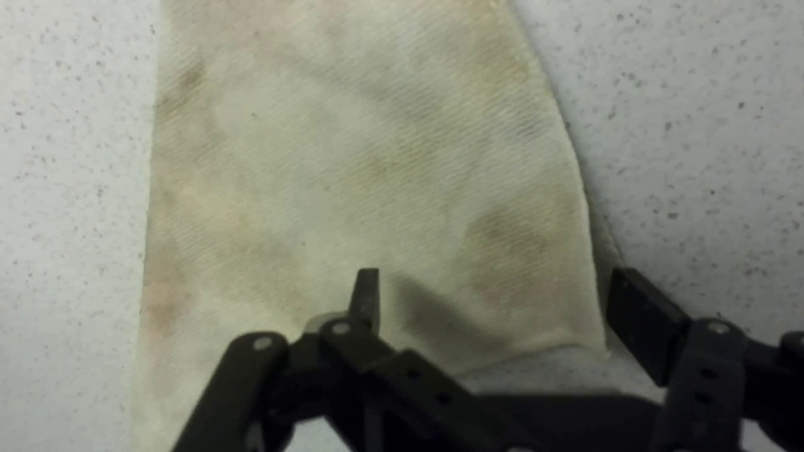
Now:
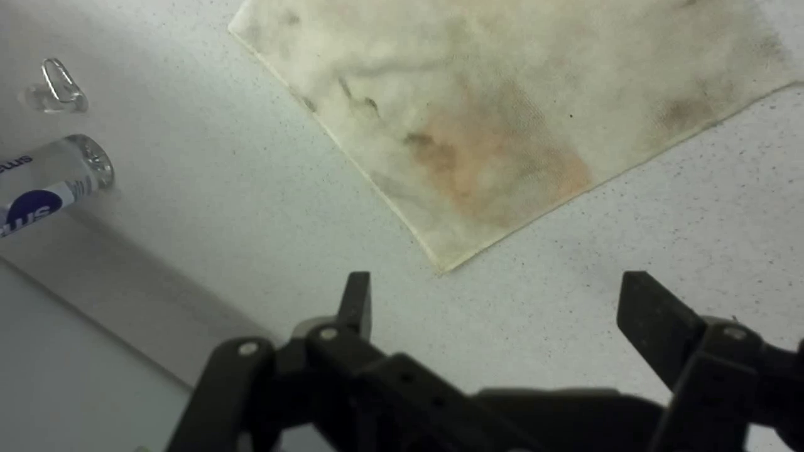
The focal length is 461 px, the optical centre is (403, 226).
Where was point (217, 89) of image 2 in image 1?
out of view
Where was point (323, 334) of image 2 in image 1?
on the gripper
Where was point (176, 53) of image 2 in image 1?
out of view
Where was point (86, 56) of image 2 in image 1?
out of view
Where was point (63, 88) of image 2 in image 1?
out of view
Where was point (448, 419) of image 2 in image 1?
on the gripper
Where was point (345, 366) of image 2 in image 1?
on the gripper
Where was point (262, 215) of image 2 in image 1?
out of view
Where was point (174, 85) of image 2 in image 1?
out of view
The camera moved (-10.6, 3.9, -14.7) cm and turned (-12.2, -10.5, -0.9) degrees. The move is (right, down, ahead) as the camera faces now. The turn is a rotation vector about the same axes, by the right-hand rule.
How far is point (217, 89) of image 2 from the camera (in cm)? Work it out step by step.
In image 1: out of view, so can't triangulate
Depth: about 44.8 cm
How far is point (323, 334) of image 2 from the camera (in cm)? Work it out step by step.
In image 1: it moves with the camera, so can't triangulate
Depth: about 11.4 cm
